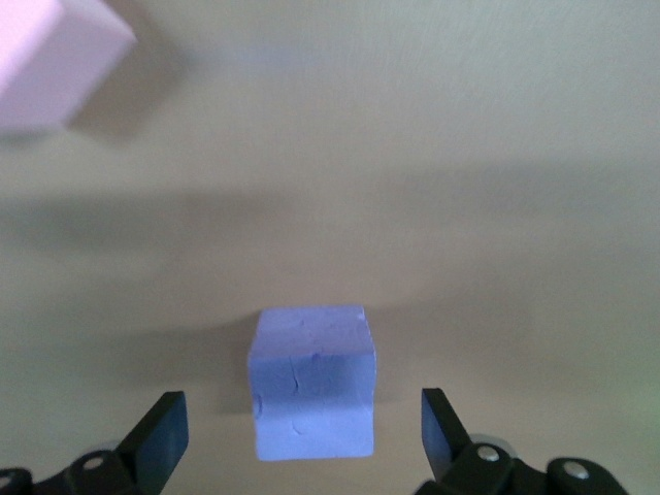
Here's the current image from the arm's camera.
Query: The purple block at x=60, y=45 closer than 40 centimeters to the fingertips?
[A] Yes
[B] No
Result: A
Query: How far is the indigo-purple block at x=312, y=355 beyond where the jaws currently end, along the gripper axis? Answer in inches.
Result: 0.5 inches
